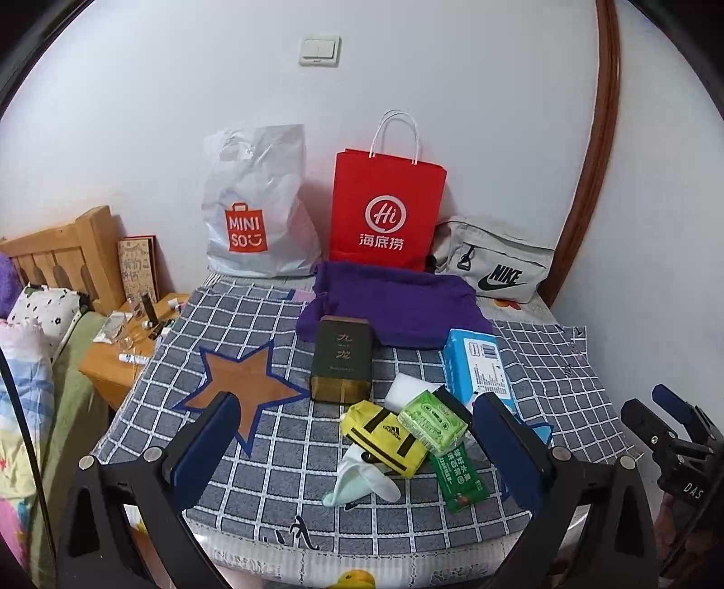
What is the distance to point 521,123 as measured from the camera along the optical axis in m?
0.502

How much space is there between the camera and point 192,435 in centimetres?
7.3

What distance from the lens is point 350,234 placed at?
59.5 cm

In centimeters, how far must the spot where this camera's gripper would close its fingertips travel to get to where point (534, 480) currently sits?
9.0

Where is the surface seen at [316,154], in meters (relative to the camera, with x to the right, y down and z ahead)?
(-0.097, -0.379, 0.575)

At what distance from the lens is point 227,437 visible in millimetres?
91

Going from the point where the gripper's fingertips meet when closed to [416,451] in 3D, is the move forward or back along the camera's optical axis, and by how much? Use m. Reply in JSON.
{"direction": "forward", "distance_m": 0.161}

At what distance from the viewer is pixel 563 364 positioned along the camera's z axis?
1.623ft

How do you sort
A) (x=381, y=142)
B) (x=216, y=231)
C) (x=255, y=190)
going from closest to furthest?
(x=255, y=190)
(x=216, y=231)
(x=381, y=142)

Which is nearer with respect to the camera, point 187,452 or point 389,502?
point 187,452

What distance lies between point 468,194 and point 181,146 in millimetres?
773

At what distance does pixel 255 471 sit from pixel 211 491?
0.063m

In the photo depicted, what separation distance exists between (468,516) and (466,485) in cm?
4.5

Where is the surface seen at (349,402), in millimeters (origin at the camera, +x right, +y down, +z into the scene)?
(-11, 122, 377)

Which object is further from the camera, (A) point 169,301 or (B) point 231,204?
(A) point 169,301

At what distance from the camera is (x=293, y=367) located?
41.0cm

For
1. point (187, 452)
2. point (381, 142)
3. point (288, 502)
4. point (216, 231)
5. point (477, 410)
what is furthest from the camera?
point (381, 142)

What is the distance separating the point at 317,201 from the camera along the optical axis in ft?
2.132

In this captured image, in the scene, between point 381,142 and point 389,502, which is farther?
point 381,142

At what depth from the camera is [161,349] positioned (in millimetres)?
380

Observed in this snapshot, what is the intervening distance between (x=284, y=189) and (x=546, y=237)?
2.532 ft

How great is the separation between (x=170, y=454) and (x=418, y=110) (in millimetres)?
712

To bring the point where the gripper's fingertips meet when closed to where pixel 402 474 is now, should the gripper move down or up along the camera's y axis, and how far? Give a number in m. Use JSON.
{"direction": "down", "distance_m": 0.144}

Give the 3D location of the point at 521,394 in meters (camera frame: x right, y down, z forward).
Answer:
(0.291, 0.141, 0.420)

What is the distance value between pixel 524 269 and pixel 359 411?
56.3cm

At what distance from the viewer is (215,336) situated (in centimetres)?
44.2

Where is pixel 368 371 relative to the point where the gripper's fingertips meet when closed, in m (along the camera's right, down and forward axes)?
(0.014, 0.039, 0.226)
